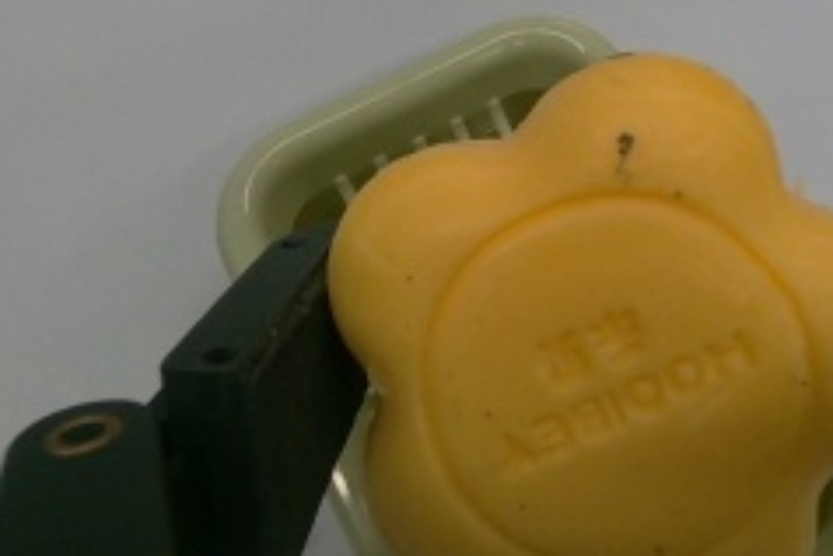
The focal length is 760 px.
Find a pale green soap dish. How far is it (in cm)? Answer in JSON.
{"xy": [460, 96], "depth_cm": 15.4}
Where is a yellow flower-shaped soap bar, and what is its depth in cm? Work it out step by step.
Location: (635, 333)
Opposite edges: (402, 554), (795, 195)
Span in the image = sqrt((795 - 402)^2 + (554 - 195)^2) = 532 px
Actual span: about 5.1 cm
Depth = focal length * actual span / span in the image = 760 * 5.1 / 532 = 7.3 cm
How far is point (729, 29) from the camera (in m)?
0.191
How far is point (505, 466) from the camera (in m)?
0.069
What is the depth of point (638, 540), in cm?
7.0
